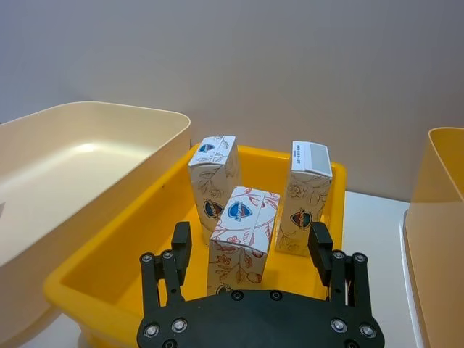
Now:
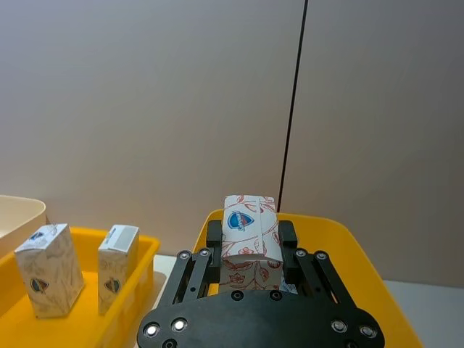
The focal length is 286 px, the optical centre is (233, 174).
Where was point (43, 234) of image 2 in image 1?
[213, 146]
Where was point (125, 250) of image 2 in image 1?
[328, 174]
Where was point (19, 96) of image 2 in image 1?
out of view
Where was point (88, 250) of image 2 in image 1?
[247, 173]
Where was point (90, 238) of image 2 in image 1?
[250, 159]
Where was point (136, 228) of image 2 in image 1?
[325, 147]
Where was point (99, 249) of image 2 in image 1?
[292, 170]
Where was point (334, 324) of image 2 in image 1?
on the gripper
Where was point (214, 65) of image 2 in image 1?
out of view
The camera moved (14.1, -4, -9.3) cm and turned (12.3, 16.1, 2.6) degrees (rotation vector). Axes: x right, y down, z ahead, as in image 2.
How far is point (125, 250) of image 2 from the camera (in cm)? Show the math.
In image 1: (328, 174)
Lens distortion: small
Without the rotation = (328, 174) rotated by (-12.3, -16.1, -2.6) degrees = (246, 233)
Disparity in x = 246 - 125 = 121 px
Pixels from centre = 246 - 233 = 13 px
Depth = (focal length × move right - pixels from centre × move ahead) / disparity = (286 × 14.1 - 13 × (-9.3)) / 121 = (4032.6 - (-120.9)) / 121 = 4153.5 / 121 = 34.3 cm
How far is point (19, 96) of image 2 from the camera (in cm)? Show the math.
In image 1: out of view, so can't triangulate
Depth ≈ 44.6 cm
